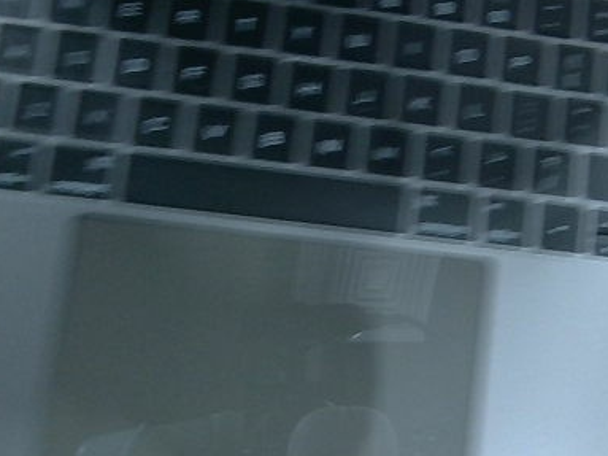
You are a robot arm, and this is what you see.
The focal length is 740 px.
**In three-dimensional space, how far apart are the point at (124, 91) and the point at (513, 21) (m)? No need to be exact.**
0.14 m.

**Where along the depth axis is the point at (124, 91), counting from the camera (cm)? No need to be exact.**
25 cm.

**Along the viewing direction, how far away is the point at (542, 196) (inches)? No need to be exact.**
10 in.

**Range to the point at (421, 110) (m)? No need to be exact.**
0.25 m.

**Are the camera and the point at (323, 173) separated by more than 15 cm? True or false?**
True.

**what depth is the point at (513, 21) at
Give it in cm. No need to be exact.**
26 cm.

